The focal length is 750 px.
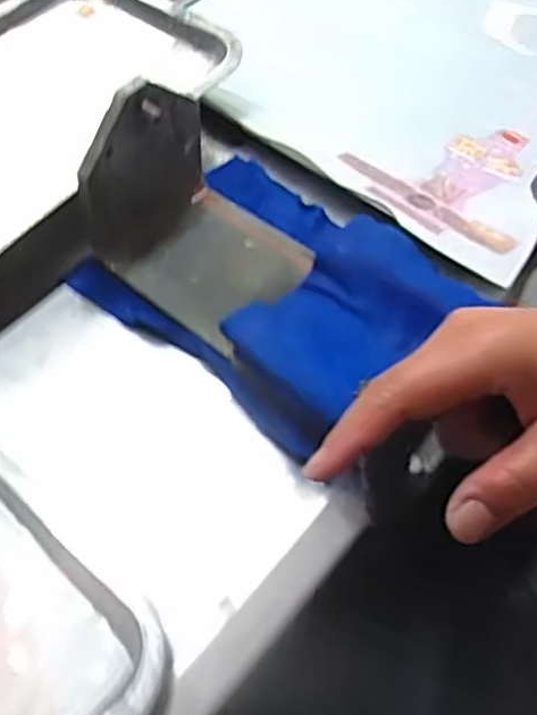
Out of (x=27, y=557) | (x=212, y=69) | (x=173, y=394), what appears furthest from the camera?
(x=212, y=69)

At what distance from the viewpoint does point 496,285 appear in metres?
0.48

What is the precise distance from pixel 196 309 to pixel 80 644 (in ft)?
0.65

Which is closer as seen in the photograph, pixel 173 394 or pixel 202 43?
pixel 173 394

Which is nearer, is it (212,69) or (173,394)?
(173,394)

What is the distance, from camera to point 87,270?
49.1 cm

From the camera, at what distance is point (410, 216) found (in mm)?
516

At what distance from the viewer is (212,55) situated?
539mm

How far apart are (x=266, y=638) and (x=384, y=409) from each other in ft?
0.49

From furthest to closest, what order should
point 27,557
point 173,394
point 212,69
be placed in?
1. point 212,69
2. point 173,394
3. point 27,557

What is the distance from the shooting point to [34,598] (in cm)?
38.5

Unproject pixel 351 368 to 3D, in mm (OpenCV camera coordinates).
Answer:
(44, 4, 431)

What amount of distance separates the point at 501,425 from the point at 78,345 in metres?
0.26

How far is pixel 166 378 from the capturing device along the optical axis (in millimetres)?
473

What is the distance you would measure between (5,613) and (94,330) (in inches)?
6.83

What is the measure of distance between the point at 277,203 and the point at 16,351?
0.698 ft

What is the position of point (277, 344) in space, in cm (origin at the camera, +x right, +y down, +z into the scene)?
(0.3, -0.9, 43.5)

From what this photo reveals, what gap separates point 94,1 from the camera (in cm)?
58.6

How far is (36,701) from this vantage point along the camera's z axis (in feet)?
1.18

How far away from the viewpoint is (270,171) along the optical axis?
1.785ft

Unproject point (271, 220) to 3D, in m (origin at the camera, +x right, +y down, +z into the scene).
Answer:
(0.001, -0.097, 0.523)

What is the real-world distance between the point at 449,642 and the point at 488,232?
0.26 metres
